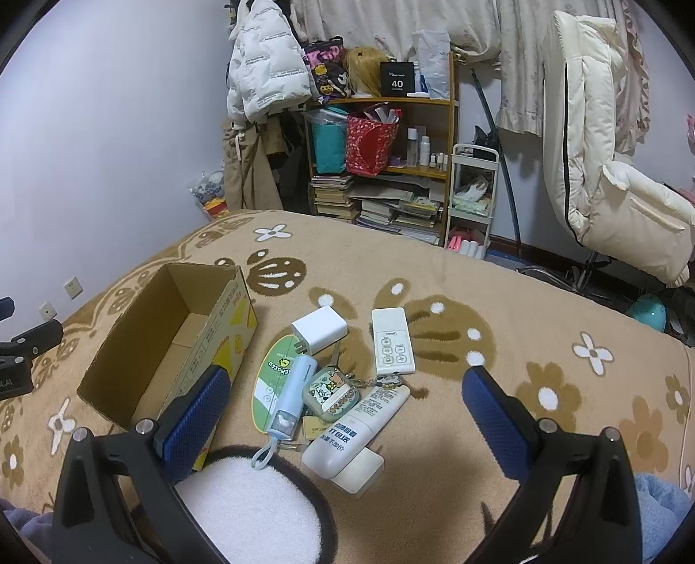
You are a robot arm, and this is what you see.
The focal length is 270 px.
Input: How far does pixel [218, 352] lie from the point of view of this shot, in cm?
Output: Around 28.4 cm.
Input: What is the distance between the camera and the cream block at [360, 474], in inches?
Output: Around 8.1 in.
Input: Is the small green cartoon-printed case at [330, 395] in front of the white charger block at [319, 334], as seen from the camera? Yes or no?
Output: Yes.
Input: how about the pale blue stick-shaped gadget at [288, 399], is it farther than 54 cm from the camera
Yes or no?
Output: No.
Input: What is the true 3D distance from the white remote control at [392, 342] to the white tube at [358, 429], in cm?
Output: Around 13.6 cm.
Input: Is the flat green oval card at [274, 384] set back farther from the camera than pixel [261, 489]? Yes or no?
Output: Yes.
